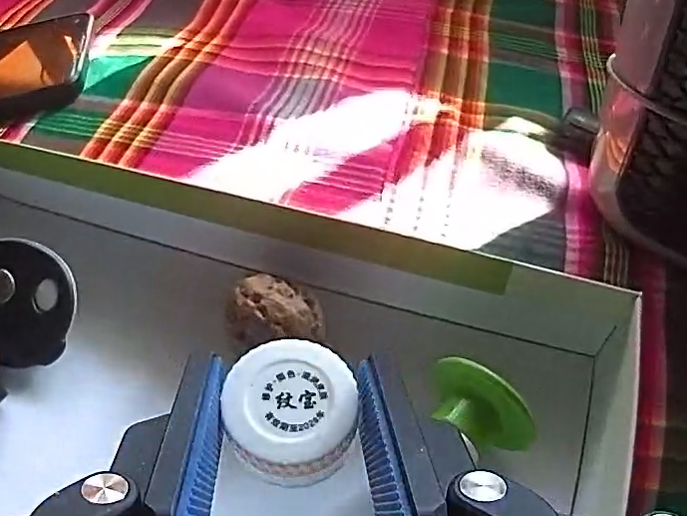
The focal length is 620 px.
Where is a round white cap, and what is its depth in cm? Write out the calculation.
Pixel: (291, 400)
Edge pixels: (289, 338), (289, 482)
Apparent size = 482 - 338 = 144 px
Actual size ~ 2.8 cm
Depth = focal length * actual size / apparent size = 620 * 2.8 / 144 = 12.1 cm
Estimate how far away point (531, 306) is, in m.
0.16
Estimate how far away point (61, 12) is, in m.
0.35
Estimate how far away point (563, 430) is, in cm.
15.7
